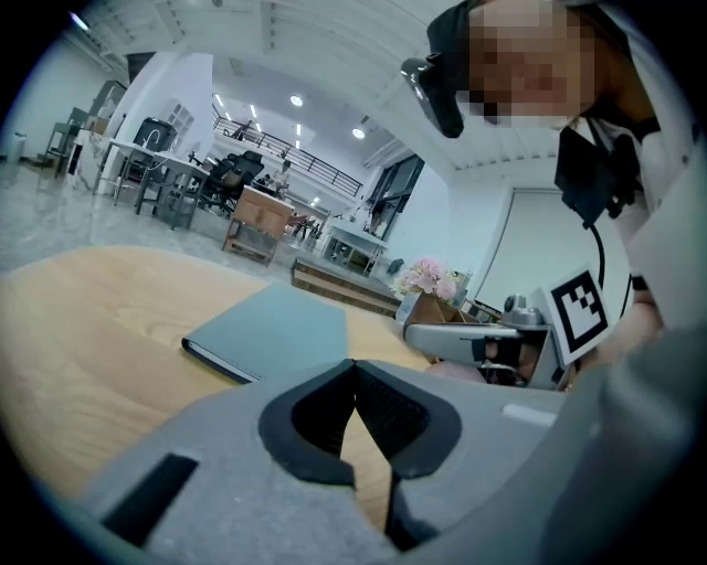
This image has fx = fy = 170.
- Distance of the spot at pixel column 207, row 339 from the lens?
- About 11.0 centimeters
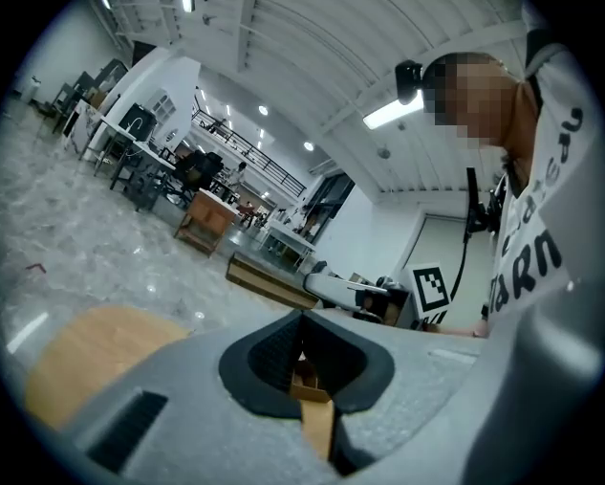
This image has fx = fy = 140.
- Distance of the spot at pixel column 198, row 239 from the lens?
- About 182.4 centimeters
